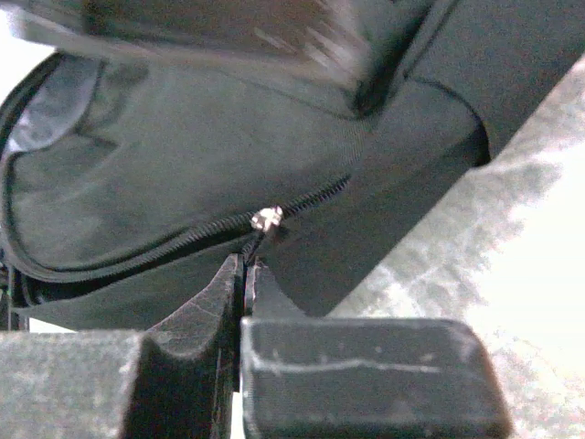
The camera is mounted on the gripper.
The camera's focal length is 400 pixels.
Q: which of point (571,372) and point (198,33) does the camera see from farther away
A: point (571,372)
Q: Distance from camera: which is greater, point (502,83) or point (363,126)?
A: point (363,126)
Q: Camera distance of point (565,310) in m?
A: 0.187 meters
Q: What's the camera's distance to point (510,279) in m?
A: 0.201 meters
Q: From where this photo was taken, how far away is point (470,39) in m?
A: 0.167 meters
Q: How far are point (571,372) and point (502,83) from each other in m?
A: 0.127 meters
